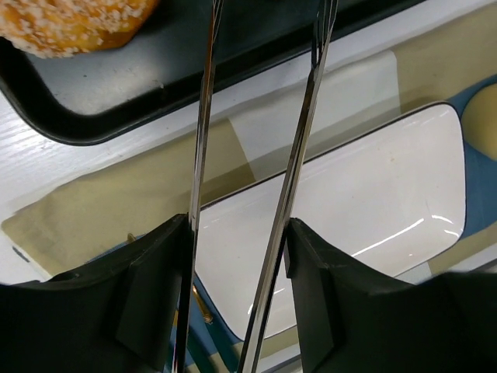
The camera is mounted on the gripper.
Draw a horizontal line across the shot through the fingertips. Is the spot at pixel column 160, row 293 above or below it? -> below
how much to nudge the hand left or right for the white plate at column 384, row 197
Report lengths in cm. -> 13 to the right
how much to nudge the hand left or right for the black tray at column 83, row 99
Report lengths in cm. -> 11 to the left
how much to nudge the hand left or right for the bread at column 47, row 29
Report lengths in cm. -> 8 to the left
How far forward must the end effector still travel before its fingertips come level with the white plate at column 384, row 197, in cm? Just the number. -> 9
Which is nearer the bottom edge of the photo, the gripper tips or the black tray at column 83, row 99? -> the gripper tips
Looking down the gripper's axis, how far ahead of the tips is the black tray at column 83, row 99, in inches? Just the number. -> 4
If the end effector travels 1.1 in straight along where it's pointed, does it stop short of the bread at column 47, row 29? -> yes
